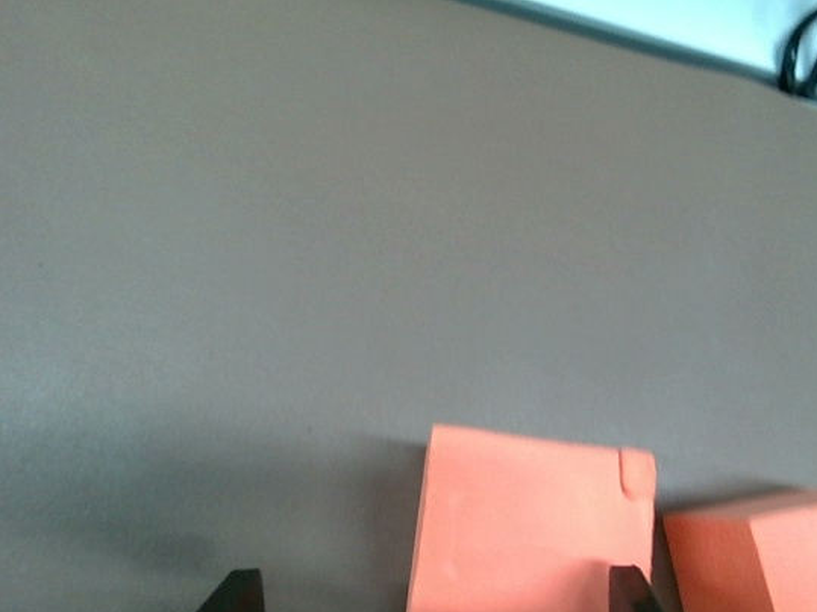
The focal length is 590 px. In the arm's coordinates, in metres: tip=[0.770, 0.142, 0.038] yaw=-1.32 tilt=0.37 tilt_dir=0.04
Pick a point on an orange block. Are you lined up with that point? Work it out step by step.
Orange block: pixel (528, 520)
Spot straight below the gripper: (437, 577)
Offset right in the image ≈ 0.022 m
Offset up in the image ≈ 0.015 m
Image right, in the arm's axes = (cos(yaw), sin(yaw)) = (cos(-1.32), sin(-1.32)) = (0.248, -0.969)
Image up, in the arm's axes = (-sin(yaw), cos(yaw)) = (0.969, 0.248)
Move = offset right × image right + offset up × image up = 0.022 × (0.248, -0.969) + 0.015 × (0.969, 0.248) = (0.020, -0.018) m
Target = tip + move = (0.770, 0.142) + (0.020, -0.018) = (0.790, 0.124) m
Length of the move = √(0.020² + (-0.018)²) = 0.027 m
Lined up (within 0.02 m)? 0.027 ≥ 0.02, so no
